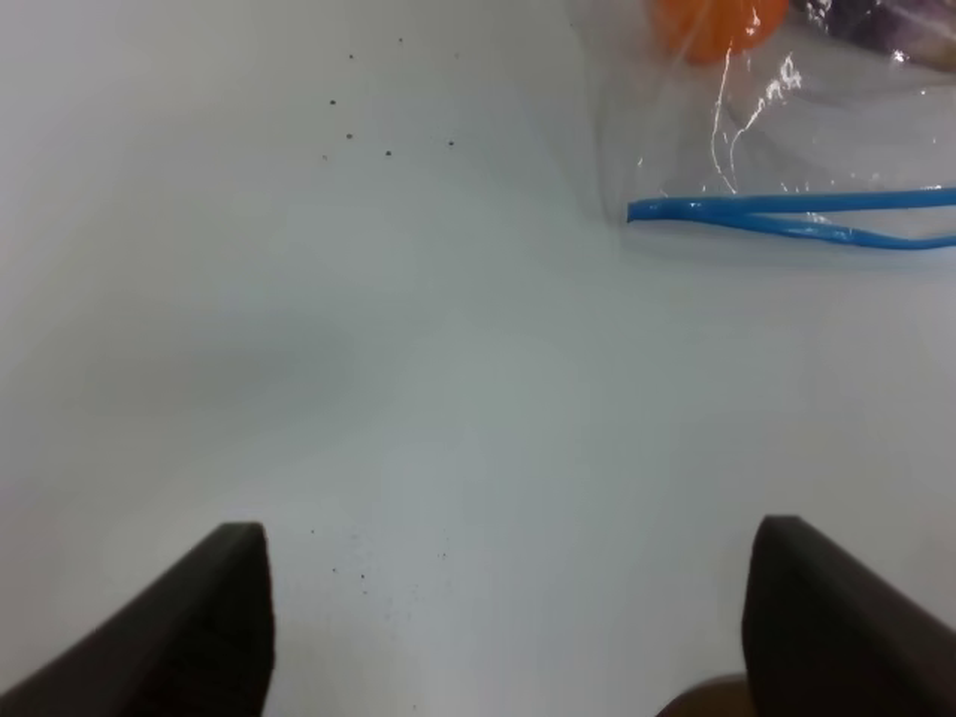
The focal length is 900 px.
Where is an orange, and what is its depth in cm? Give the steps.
Location: (705, 30)
Edges: (657, 32), (773, 32)
Apparent span = 773 − 657 = 116 px
Actual span ≈ 6.0 cm
Depth = focal length × actual span ÷ apparent span = 900 × 6.0 ÷ 116 = 46.6 cm
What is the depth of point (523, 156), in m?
0.455
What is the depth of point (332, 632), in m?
0.382
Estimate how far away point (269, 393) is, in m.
0.414
